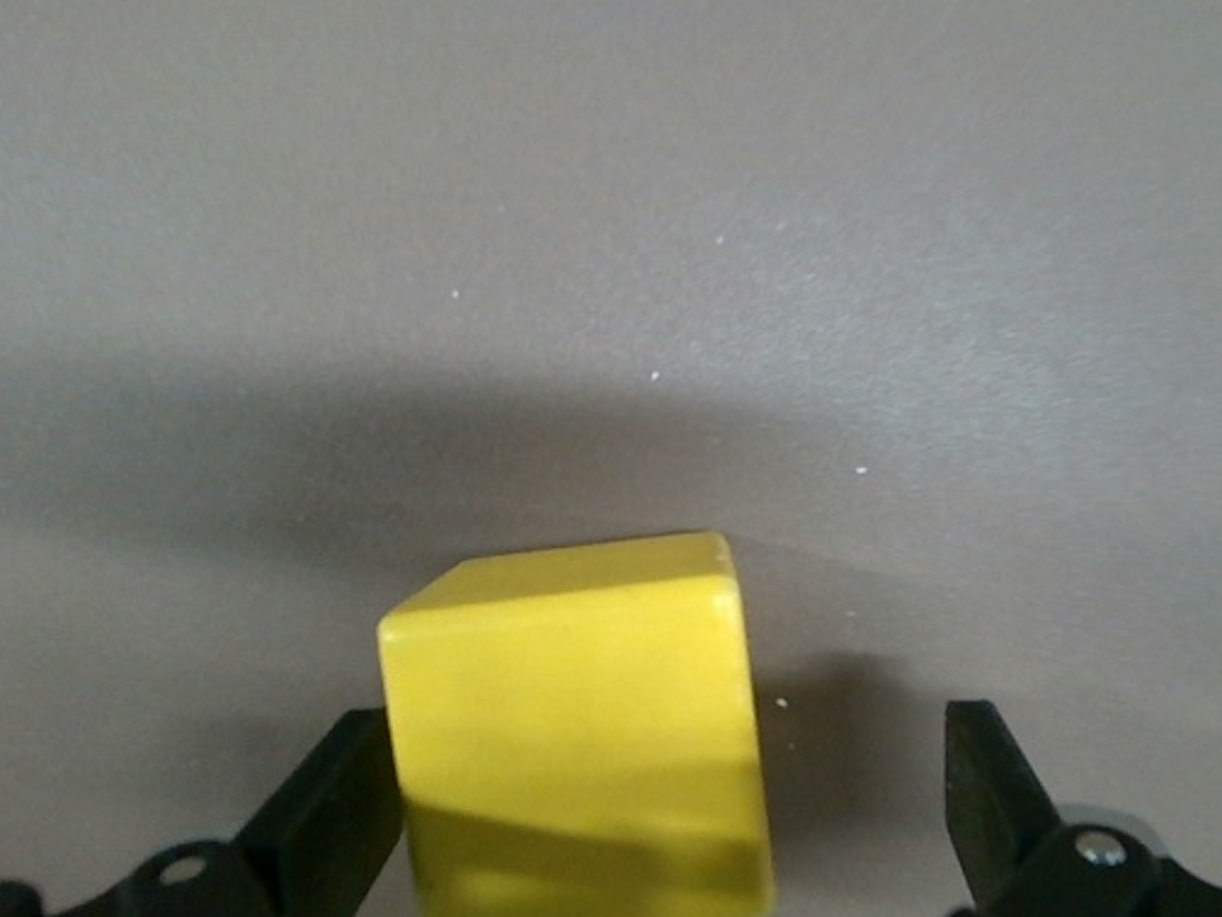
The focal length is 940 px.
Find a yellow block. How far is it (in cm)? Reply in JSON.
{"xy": [580, 782], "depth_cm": 13.3}
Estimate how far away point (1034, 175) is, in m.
0.181
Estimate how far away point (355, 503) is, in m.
0.174
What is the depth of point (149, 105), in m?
0.173
